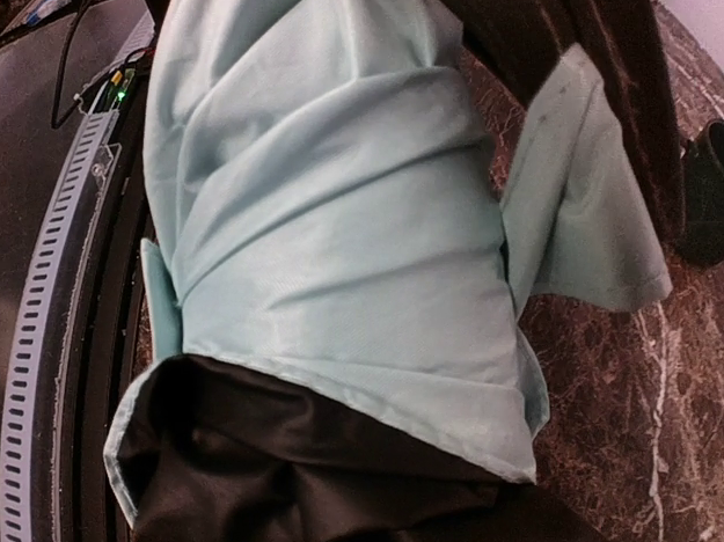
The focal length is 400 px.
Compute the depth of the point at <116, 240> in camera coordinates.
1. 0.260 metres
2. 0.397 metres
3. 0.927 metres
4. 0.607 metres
1
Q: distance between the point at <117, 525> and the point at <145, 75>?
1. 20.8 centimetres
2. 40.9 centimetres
2
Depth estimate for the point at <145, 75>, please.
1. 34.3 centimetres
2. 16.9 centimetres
1
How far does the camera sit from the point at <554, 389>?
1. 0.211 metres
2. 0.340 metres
1
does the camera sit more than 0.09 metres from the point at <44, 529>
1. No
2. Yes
2
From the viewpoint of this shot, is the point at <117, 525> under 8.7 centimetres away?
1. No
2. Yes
1
